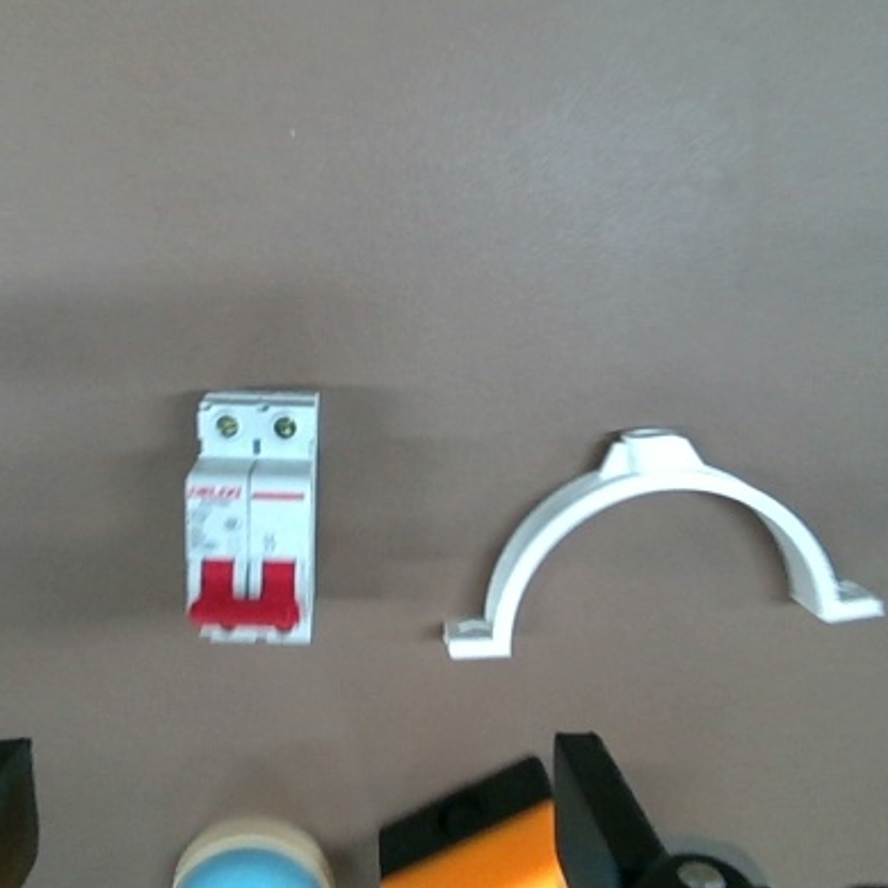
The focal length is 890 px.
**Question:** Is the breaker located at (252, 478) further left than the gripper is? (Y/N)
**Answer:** Y

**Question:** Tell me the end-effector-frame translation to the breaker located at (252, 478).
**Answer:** left: 1.8cm, up: 3.5cm and forward: 10.0cm

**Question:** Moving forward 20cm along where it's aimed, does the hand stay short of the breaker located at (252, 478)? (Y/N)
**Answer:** N

